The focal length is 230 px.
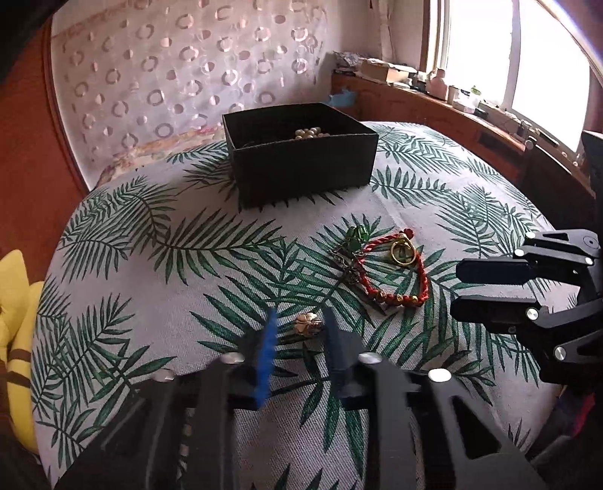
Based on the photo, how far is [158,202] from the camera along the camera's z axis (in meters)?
0.208

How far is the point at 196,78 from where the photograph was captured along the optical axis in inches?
51.75

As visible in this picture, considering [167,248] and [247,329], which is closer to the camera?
[247,329]

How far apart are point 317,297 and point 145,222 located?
17.8 cm

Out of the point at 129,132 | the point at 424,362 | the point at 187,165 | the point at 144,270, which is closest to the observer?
the point at 424,362

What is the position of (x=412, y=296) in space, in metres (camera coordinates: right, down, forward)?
(0.070, 0.025, 0.133)

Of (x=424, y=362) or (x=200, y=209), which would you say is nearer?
(x=424, y=362)

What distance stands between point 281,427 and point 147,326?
103 millimetres

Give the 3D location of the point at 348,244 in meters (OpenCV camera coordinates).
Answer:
(0.034, -0.008, 0.166)

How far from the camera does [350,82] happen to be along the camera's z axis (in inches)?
61.83

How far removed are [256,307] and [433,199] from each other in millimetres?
204

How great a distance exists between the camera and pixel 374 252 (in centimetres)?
16.4

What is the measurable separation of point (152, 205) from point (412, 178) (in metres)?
0.293

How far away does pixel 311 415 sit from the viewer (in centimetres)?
9.5

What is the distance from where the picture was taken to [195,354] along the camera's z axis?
0.114 meters

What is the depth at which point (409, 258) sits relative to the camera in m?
0.159

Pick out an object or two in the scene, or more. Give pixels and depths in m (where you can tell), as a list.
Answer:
- window (528, 68)
- round table (158, 287): 0.143 m
- sheer curtain (181, 75): 1.235 m
- cluttered wooden ledge (433, 102): 1.014 m
- yellow cushion (19, 320)

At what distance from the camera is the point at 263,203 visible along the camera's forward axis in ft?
0.638
